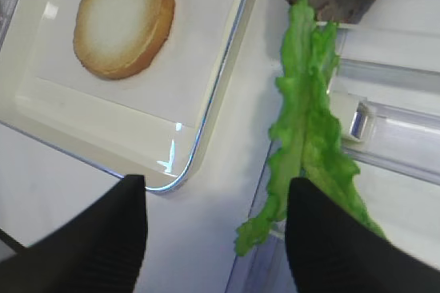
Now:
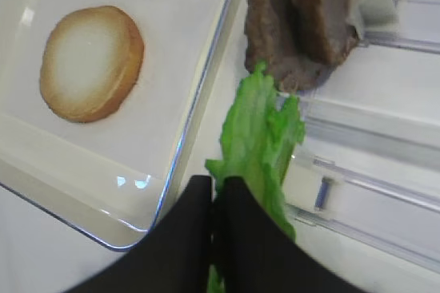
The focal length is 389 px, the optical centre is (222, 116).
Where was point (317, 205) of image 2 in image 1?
[352, 133]
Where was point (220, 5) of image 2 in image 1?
out of view
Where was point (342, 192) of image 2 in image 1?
[374, 125]
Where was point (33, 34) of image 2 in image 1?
[64, 0]
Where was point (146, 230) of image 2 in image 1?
[180, 174]
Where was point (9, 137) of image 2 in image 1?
[43, 99]
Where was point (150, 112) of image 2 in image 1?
[181, 66]
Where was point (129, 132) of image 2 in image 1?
[161, 86]
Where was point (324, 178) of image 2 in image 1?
[360, 104]
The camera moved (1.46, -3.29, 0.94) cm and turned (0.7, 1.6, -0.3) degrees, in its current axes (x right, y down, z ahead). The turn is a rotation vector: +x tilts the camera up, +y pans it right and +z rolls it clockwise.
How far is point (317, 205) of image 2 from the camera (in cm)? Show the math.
In image 1: (352, 133)
Lens distortion: small
Corrected for the turn = (352, 133) rotated by (-0.7, -1.6, 0.3) degrees = (340, 138)
Parallax in y = 138 - 205 = -67 px
Pixels from centre = 138 - 116 = 22 px
Depth = (focal length · move down - pixels from centre · move ahead) / parallax = (389 · (-3.29) - 22 · 0.94) / (-67) = (-1279.81 - 20.68) / (-67) = -1300.49 / (-67) = 19.4 cm
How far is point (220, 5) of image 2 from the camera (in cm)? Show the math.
In image 1: out of view, so can't triangulate
Depth ≈ 28.1 cm
